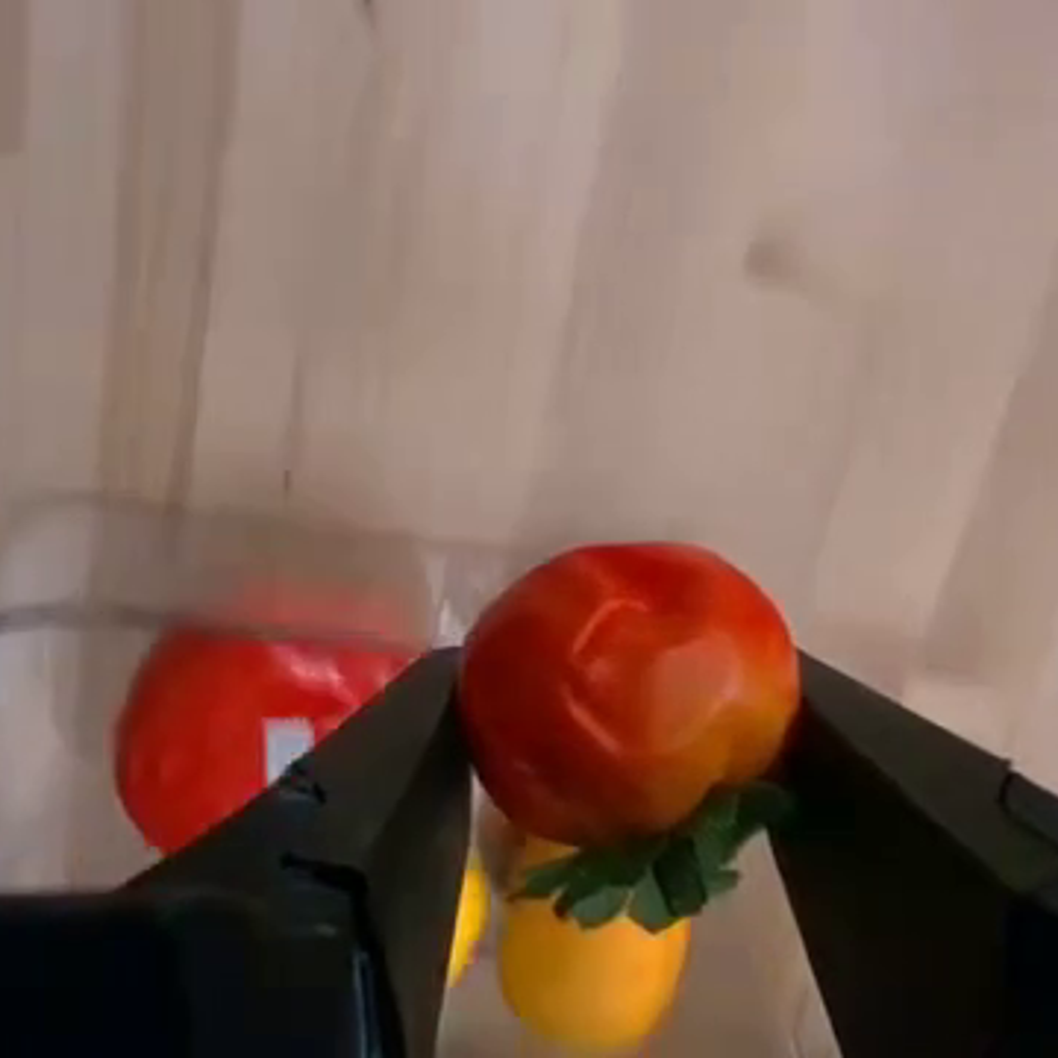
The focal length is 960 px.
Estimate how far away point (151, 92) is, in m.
0.227
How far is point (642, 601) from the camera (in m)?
0.088
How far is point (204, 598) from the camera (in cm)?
27.1
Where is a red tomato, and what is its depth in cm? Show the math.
Location: (627, 700)
Edges: (479, 771), (768, 600)
Apparent size = sqrt((768 - 479)**2 + (771 - 600)**2) = 336 px
True size ~ 3.2 cm
Depth = focal length * true size / apparent size = 960 * 3.2 / 336 = 9.1 cm
